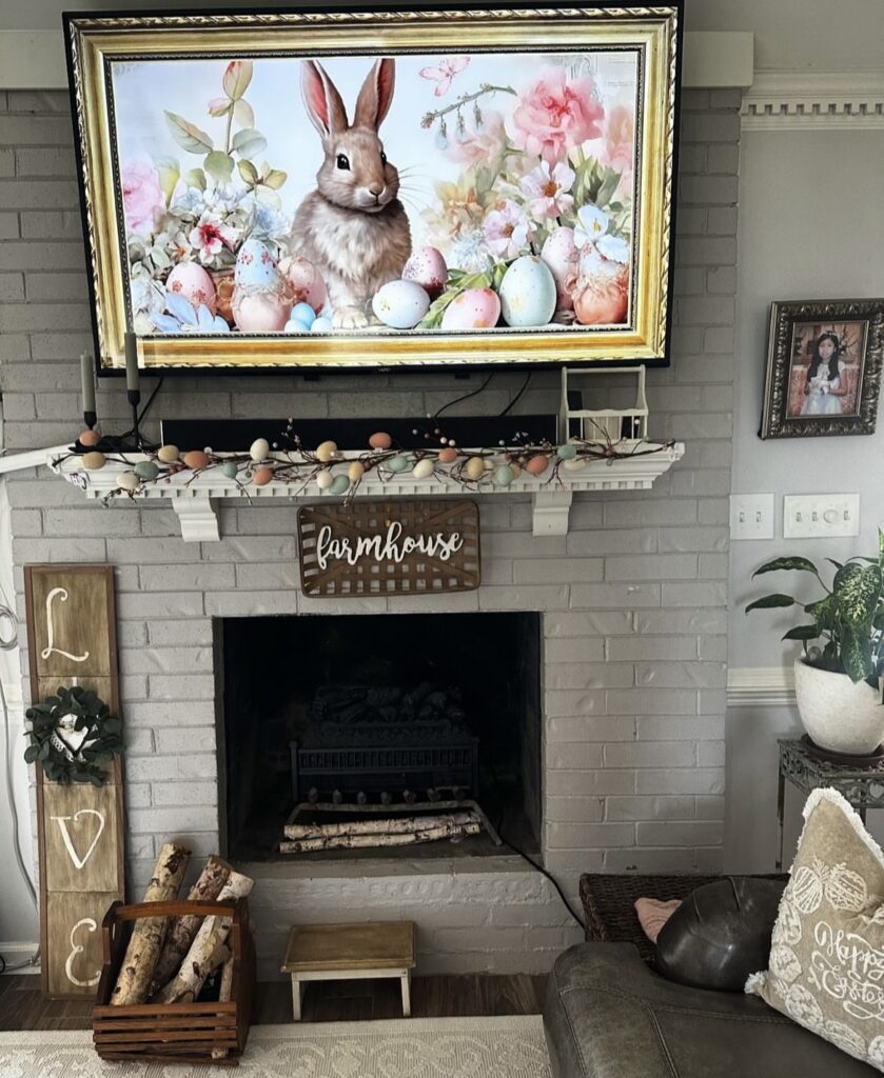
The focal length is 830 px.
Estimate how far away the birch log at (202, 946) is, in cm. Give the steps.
Opposite edges: (247, 876), (168, 1004)
Actual span: about 34.4 cm
Apparent span = sqrt((247 - 168)^2 + (1004 - 876)^2) = 150 px
Distance = focal length * actual span / apparent span = 830 * 34.4 / 150 = 190.3 cm
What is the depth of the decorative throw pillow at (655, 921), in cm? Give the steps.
Opposite edges: (634, 904), (681, 904)
Actual span: about 10.0 cm
Apparent span = 681 - 634 = 47 px
Distance = focal length * actual span / apparent span = 830 * 10.0 / 47 = 176.6 cm
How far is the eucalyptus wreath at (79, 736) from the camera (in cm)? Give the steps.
Opposite edges: (73, 685), (73, 784)
Actual span: about 23.6 cm
Apparent span = 784 - 685 = 99 px
Distance = focal length * actual span / apparent span = 830 * 23.6 / 99 = 197.9 cm
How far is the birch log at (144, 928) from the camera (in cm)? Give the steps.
Opposite edges: (178, 845), (127, 1006)
Actual span: about 38.9 cm
Apparent span = sqrt((178 - 127)^2 + (1006 - 845)^2) = 169 px
Distance = focal length * actual span / apparent span = 830 * 38.9 / 169 = 191.0 cm
